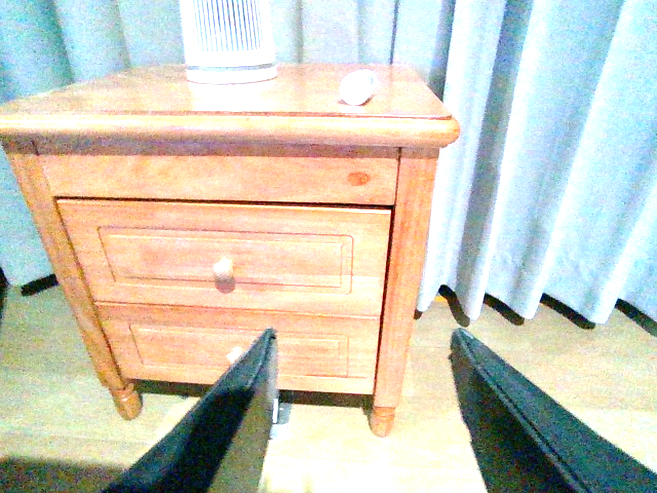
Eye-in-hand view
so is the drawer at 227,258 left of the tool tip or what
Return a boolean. True
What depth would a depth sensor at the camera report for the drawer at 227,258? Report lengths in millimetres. 490 mm.
